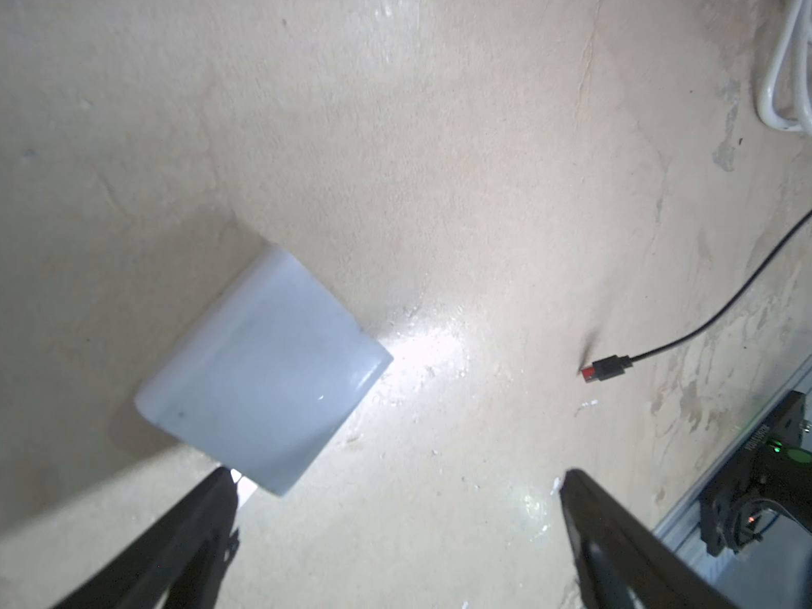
Relative to my fingers, the white charger block near (263,375) is on my left.
As shown by the wrist cam, the gripper reaches the white charger block near (263,375) in aim by moving up.
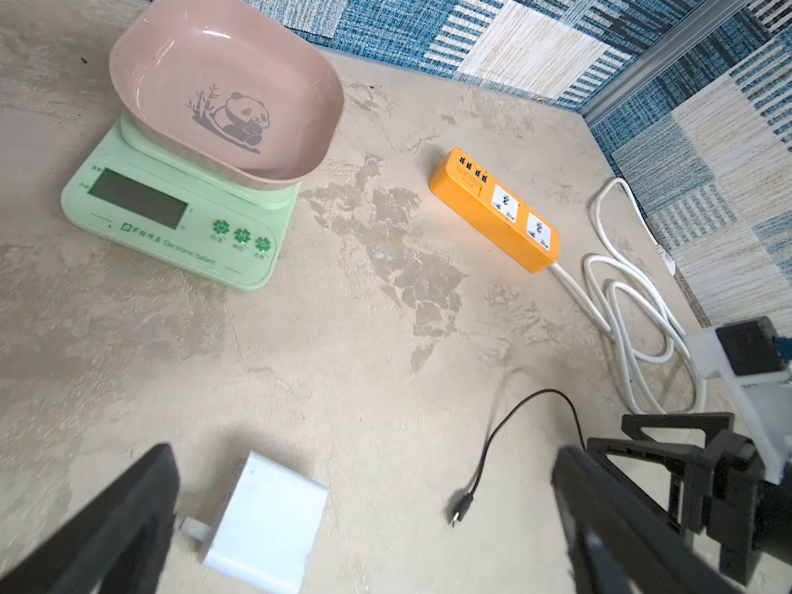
Relative to my fingers, the white adapter near (265,523) is on my left.
As shown by the wrist cam, the gripper reaches the white adapter near (265,523) in aim by moving down.
